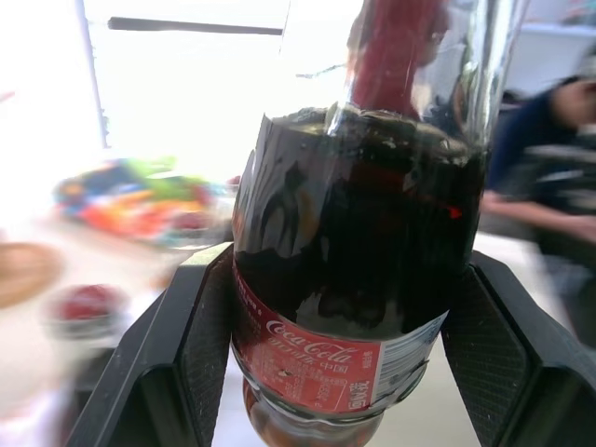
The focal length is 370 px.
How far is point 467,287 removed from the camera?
0.076m

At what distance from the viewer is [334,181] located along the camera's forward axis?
0.207ft

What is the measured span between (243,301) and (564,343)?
0.058m

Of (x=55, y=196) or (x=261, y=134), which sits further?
(x=55, y=196)

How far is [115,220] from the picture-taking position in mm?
543

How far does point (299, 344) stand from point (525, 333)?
0.039 metres

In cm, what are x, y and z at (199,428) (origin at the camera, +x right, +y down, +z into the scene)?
(-1.8, 3.7, 6.5)

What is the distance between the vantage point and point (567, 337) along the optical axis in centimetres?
6.2

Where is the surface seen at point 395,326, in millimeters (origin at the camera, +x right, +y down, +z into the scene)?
(18, 19, 67)

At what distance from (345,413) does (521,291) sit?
44 mm

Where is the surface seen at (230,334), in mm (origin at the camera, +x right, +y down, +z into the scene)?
(-15, 25, 84)

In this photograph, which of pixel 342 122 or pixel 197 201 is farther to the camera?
pixel 197 201

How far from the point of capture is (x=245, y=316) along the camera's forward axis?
77 millimetres

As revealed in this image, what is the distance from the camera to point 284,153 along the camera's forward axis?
0.220 ft

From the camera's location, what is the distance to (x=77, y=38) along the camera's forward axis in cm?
83.7

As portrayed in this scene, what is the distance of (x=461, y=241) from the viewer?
0.069m

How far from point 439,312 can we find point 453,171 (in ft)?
0.093

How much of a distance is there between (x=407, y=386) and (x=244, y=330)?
3.8cm

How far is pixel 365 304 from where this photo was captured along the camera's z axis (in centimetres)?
6.5

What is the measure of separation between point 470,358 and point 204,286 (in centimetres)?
5.5
